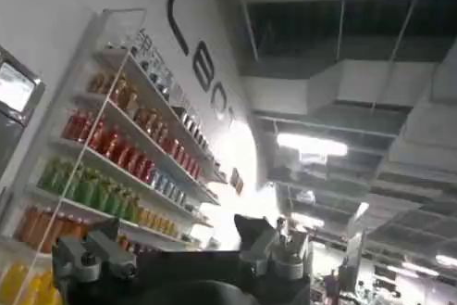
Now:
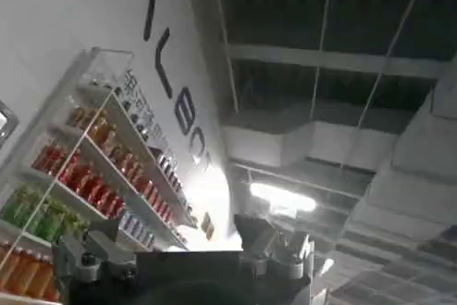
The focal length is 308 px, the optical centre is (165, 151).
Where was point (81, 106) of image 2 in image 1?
[100, 71]
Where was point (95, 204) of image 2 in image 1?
[126, 167]
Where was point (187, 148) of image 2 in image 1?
[209, 105]
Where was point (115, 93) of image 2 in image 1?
[131, 53]
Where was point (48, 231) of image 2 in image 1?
[85, 195]
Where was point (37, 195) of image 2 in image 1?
[70, 163]
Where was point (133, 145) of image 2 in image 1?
[156, 105]
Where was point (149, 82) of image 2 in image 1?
[164, 39]
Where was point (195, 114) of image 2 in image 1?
[214, 68]
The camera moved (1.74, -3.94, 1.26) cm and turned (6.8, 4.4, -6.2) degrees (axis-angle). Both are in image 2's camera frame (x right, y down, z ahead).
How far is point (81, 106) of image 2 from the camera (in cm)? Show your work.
In image 1: (100, 71)
Lens distortion: small
Without the rotation = (100, 71) rotated by (-6.8, -4.4, 6.2) degrees = (84, 100)
Parallax in y = 100 - 106 = -6 px, too small to triangulate
Estimated depth ~ 214.2 cm
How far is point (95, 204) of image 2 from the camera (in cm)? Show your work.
In image 1: (126, 167)
Lens distortion: small
Without the rotation = (126, 167) rotated by (-6.8, -4.4, 6.2) degrees = (97, 199)
Parallax in y = 199 - 204 = -5 px, too small to triangulate
Estimated depth ~ 230.7 cm
